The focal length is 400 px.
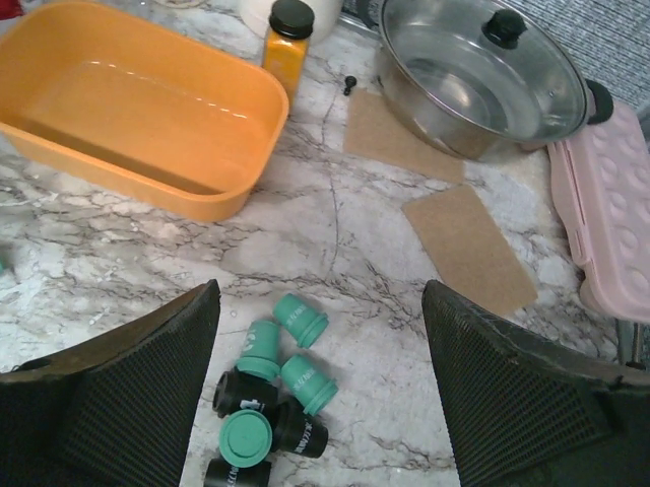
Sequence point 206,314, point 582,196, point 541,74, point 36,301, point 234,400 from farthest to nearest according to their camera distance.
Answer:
point 541,74, point 582,196, point 36,301, point 234,400, point 206,314

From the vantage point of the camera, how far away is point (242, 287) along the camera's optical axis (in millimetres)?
361

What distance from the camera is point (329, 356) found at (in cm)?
35.4

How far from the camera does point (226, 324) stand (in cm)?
34.4

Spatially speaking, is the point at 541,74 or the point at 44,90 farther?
the point at 541,74

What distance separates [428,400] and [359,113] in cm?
32.4

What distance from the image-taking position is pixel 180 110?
0.416m

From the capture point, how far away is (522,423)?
7.3 centimetres

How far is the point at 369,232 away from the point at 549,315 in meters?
0.217

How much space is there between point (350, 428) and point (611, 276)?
30.0 cm

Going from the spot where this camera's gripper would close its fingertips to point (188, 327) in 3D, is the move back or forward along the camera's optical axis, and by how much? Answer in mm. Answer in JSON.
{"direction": "back", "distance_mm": 32}

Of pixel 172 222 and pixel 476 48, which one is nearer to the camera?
pixel 172 222

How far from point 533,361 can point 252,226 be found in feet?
1.096

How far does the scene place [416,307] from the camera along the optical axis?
1.295ft

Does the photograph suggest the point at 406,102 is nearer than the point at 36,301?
No

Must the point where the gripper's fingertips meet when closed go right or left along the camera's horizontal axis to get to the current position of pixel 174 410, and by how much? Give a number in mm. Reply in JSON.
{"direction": "left", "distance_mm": 35}

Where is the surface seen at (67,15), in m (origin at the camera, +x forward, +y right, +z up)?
(0.369, -0.243, 0.215)

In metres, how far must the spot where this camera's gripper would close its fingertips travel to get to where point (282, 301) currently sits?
0.197

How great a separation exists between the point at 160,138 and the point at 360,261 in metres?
0.235

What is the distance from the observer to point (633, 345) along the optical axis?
17.38 inches

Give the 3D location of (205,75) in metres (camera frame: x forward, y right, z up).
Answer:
(0.403, -0.123, 0.173)

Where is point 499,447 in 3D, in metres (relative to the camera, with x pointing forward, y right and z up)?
(0.083, 0.036, -0.043)

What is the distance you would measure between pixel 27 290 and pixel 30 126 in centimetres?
16.0

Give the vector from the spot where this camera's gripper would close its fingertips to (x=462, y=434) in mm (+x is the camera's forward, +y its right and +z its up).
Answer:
(-43, 42, -33)

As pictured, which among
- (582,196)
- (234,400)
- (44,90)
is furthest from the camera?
(582,196)

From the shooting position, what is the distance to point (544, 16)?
531mm

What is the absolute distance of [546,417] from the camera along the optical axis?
0.212 ft
